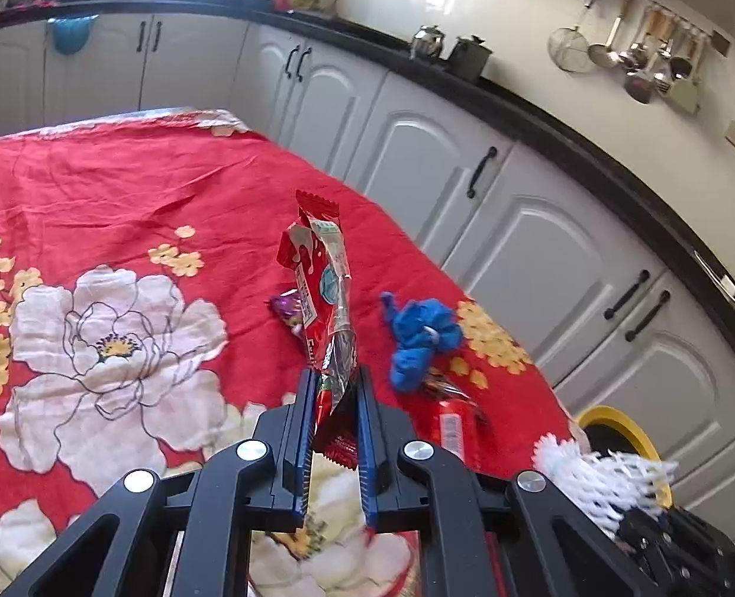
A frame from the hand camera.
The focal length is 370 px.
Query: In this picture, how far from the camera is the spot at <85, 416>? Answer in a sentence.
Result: From where the picture was taken, the spot at <85, 416> is about 14.6 cm away.
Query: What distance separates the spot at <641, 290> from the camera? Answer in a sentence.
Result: The camera sees the spot at <641, 290> at a depth of 53.8 cm.
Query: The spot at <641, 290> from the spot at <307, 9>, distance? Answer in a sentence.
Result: The segment joining the spot at <641, 290> and the spot at <307, 9> has a length of 181.2 cm.
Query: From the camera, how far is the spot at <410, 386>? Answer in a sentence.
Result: The spot at <410, 386> lies at roughly 25.0 cm from the camera.
